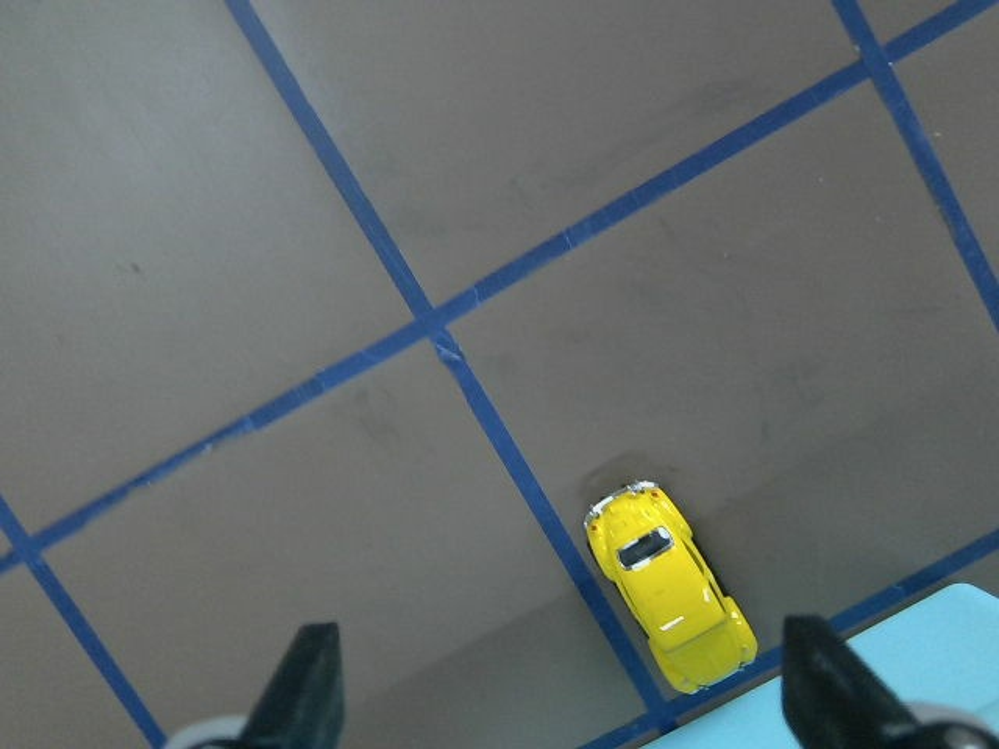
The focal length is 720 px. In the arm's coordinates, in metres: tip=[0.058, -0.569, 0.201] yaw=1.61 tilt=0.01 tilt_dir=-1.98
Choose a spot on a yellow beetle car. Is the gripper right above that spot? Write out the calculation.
Yellow beetle car: pixel (640, 537)
Spot straight below the gripper: (530, 454)
Offset right in the picture ≈ 0.051 m
Offset up in the picture ≈ -0.035 m
Picture right, in the arm's axes = (cos(yaw), sin(yaw)) = (cos(1.61), sin(1.61)) = (-0.039, 0.999)
Picture up, in the arm's axes = (-sin(yaw), cos(yaw)) = (-0.999, -0.039)
Move = offset right · picture right + offset up · picture up = 0.051 · (-0.039, 0.999) + (-0.035) · (-0.999, -0.039) = (0.033, 0.052) m
Target = tip + move = (0.058, -0.569) + (0.033, 0.052) = (0.091, -0.517) m
Length of the move = √(0.033² + 0.052²) = 0.062 m
Lined up (within 0.02 m)? 0.062 ≥ 0.02, so no
